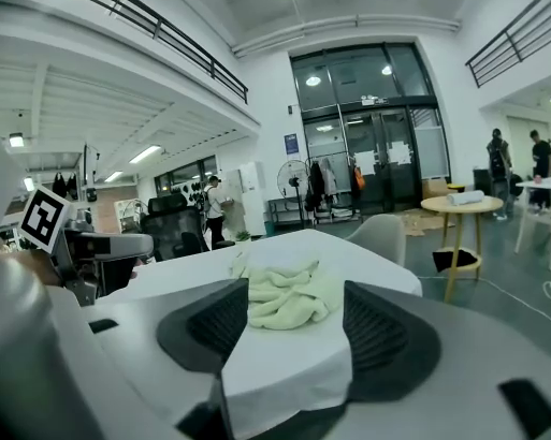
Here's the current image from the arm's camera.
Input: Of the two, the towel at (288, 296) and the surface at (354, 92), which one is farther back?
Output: surface at (354, 92)
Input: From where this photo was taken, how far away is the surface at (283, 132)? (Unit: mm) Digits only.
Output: 3361
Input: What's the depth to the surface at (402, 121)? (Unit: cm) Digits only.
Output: 260.9
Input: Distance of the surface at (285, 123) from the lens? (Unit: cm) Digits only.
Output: 330.1
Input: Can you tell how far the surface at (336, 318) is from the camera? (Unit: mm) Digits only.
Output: 269
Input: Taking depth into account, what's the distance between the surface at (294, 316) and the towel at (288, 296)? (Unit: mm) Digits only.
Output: 48
